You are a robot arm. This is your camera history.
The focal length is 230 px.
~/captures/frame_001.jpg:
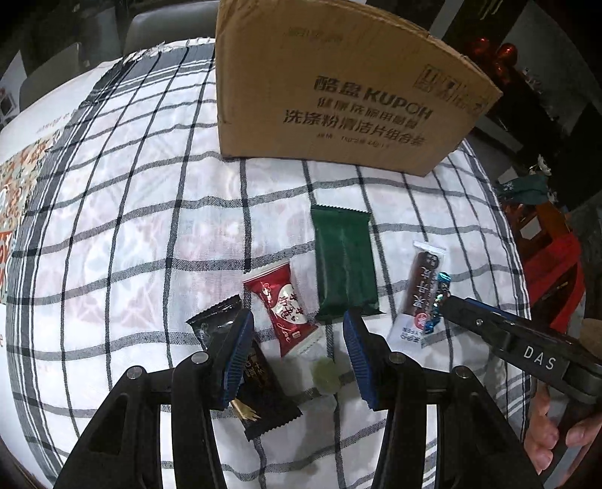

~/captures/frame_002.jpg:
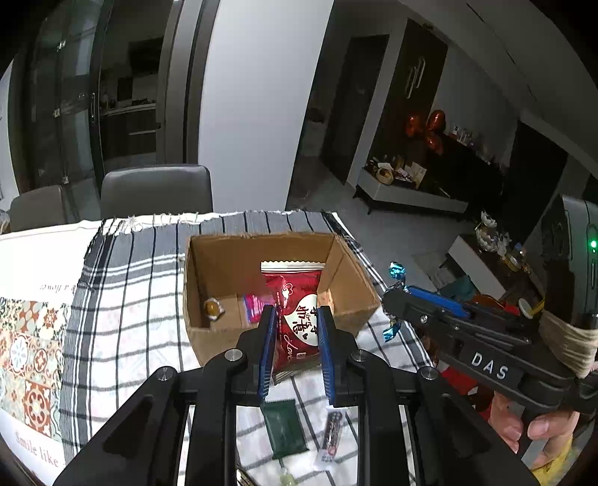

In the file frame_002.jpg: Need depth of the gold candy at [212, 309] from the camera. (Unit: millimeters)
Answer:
366 mm
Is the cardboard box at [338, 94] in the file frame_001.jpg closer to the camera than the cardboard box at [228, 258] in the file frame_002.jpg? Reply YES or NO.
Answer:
YES
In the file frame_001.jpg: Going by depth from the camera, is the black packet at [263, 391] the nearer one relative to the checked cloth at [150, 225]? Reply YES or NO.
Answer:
YES
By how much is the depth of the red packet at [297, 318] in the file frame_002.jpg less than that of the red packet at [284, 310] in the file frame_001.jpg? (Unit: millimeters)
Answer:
28 mm
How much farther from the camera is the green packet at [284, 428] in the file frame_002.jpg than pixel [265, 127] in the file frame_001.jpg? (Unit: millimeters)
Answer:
90 mm
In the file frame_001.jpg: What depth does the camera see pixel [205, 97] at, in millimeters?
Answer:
227 mm
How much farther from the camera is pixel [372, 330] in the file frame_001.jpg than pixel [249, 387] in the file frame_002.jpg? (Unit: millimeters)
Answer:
100 mm
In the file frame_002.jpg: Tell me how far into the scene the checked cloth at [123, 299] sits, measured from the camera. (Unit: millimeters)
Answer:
346 mm
